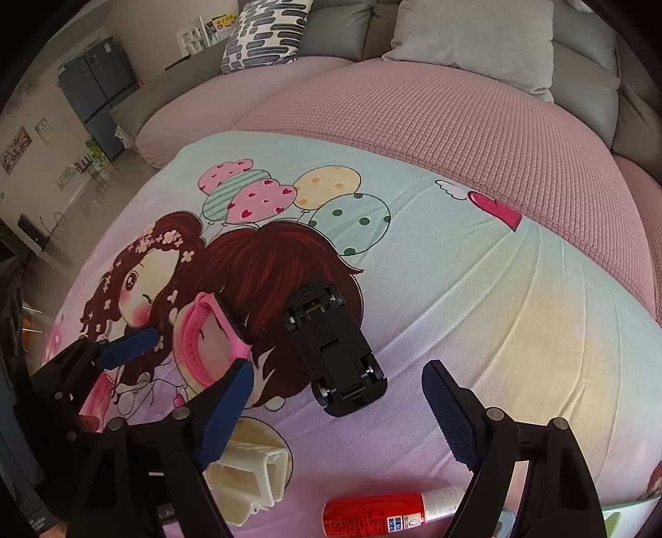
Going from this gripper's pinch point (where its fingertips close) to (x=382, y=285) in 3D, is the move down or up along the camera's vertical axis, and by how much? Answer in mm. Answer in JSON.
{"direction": "up", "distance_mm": 41}

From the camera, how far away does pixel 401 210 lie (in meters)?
0.18

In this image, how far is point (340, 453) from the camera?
118 mm

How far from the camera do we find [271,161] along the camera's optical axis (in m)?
0.23

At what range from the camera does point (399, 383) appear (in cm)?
12.8

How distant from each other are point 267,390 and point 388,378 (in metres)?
0.07

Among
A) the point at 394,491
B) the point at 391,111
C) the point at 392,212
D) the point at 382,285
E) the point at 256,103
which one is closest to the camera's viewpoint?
the point at 394,491

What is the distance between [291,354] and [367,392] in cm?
5.4

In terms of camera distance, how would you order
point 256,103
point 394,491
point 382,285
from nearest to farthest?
point 394,491, point 382,285, point 256,103

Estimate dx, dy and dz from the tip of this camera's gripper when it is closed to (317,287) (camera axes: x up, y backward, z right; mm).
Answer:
(39, -11, -11)

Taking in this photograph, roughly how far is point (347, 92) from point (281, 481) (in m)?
0.48

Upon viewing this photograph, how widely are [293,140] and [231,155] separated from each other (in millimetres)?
78

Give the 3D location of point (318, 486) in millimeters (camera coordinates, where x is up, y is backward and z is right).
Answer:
(-108, -111, -9)

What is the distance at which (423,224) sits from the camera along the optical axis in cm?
17.0

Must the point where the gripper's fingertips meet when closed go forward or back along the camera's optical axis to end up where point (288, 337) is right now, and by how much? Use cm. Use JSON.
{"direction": "forward", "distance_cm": 2.0}

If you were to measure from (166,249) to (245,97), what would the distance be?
1.583 feet

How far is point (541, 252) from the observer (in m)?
0.15

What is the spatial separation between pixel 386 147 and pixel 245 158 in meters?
0.16

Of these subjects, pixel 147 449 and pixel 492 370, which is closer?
pixel 147 449

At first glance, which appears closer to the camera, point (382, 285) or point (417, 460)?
point (417, 460)

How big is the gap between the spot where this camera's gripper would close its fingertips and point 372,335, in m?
0.03

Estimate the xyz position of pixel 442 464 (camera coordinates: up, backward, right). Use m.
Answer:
(-0.092, -0.105, 0.057)

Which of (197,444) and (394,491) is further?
(394,491)

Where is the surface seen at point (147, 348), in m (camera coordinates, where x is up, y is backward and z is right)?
(-0.042, -0.151, -0.143)

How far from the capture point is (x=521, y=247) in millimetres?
150

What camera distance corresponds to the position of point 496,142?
21.5cm

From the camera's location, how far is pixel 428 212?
17.5 cm
